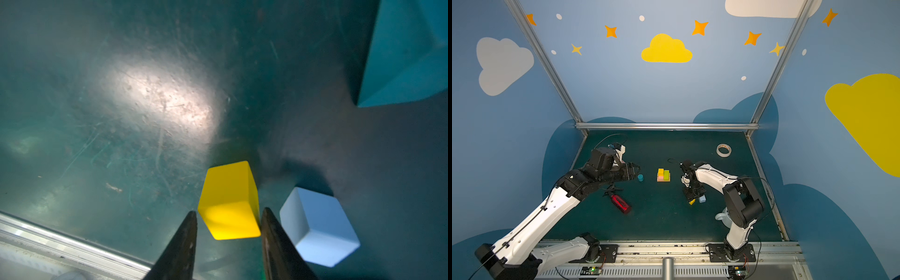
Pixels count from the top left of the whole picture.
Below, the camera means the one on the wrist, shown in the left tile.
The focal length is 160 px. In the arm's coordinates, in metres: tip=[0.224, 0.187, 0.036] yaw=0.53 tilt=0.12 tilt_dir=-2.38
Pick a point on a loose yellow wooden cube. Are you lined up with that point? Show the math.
Loose yellow wooden cube: pixel (229, 201)
Spot straight below the gripper: (224, 217)
Gap right in the picture ~ 0.003 m
Gap up in the picture ~ 0.017 m
Picture right, in the arm's axes = (cos(yaw), sin(yaw)) = (cos(0.53), sin(0.53)) = (0.863, 0.506)
Picture up, in the arm's axes = (-sin(yaw), cos(yaw)) = (-0.506, 0.863)
Move = gap right * picture right + gap up * picture up = 0.003 * (0.863, 0.506) + 0.017 * (-0.506, 0.863) = (-0.006, 0.016) m
Goal = tip + move = (0.224, 0.187) + (-0.006, 0.016) = (0.218, 0.203) m
Distance to move = sqrt((-0.006)**2 + 0.016**2) = 0.017 m
Lined up (within 0.02 m)? 0.017 < 0.02, so yes
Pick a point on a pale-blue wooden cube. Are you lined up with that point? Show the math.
Pale-blue wooden cube: pixel (317, 225)
Spot straight below the gripper: (224, 217)
Gap right in the picture ~ 0.054 m
Gap up in the picture ~ 0.001 m
Picture right, in the arm's axes = (cos(yaw), sin(yaw)) = (cos(0.53), sin(0.53)) = (0.863, 0.506)
Picture up, in the arm's axes = (-sin(yaw), cos(yaw)) = (-0.506, 0.863)
Move = gap right * picture right + gap up * picture up = 0.054 * (0.863, 0.506) + 0.001 * (-0.506, 0.863) = (0.046, 0.028) m
Goal = tip + move = (0.224, 0.187) + (0.046, 0.028) = (0.270, 0.215) m
Distance to move = sqrt(0.046**2 + 0.028**2) = 0.054 m
Lined up (within 0.02 m)? 0.054 >= 0.02, so no
